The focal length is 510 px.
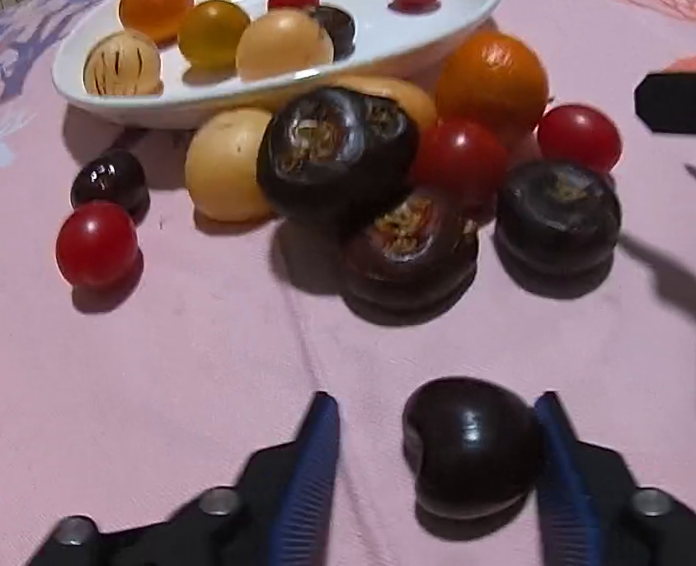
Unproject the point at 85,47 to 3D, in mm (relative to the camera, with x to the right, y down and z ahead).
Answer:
(-165, -139, 255)

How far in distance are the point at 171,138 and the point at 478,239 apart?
15.4cm

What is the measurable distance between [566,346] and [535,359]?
0.034 feet

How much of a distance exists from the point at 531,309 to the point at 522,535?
0.220ft

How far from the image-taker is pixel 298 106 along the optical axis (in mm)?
143

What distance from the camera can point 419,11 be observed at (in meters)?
0.262

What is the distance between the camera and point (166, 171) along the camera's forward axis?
208 mm

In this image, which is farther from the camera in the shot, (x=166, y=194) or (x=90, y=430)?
(x=166, y=194)

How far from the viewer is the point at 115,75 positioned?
8.25 inches

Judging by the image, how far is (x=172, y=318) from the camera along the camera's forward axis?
0.159 meters

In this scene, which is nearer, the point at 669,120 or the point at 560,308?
the point at 669,120

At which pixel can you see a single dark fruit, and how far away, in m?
[472, 455], 0.095 m

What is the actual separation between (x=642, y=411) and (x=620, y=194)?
0.089 m

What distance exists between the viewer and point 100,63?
20.7 centimetres

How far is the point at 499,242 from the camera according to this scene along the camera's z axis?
159mm

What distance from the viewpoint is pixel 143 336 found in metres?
0.156

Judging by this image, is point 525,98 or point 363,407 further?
point 525,98

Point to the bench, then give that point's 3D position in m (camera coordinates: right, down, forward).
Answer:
(28, 440), at (-0.105, 0.049, 0.135)

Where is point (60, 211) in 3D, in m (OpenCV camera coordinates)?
(-0.132, -0.031, 0.203)
